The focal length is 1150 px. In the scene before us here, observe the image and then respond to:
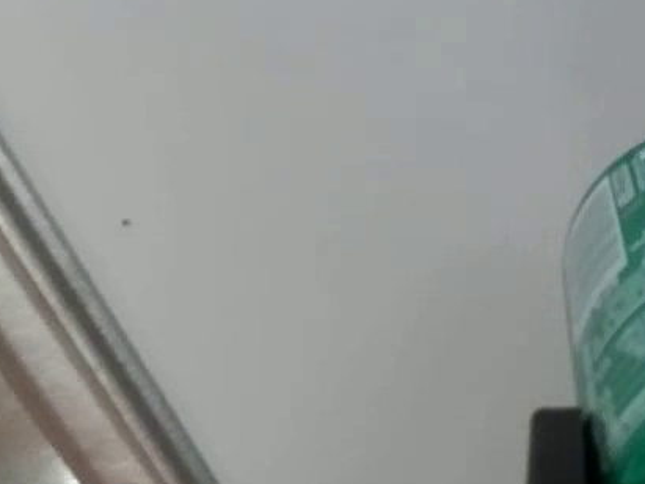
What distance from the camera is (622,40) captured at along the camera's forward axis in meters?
0.264

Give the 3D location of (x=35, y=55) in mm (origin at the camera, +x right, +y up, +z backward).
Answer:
(-62, 41, -284)

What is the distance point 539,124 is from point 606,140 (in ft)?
0.056

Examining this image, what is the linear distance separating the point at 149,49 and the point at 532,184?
0.094 m

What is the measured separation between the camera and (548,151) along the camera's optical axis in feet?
0.915

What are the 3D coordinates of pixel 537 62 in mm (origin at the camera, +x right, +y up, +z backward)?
(50, 42, -269)

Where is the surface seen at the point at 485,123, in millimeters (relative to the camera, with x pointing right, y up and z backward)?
(39, 29, -278)

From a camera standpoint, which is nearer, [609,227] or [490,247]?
[609,227]

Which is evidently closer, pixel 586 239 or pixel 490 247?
pixel 586 239

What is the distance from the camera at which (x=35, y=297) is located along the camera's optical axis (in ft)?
1.032

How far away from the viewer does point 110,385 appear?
12.74 inches

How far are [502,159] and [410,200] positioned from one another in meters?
0.025

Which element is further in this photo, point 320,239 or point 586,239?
point 320,239

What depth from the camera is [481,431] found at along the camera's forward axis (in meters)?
0.320

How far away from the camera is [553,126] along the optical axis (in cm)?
27.6

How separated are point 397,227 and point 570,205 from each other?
4.4cm

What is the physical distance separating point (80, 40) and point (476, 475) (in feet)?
0.507

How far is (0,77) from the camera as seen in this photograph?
0.945ft

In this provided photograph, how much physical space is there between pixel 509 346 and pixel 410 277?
3.4 cm

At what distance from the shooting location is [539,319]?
0.301 m

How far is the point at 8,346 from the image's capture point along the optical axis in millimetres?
326
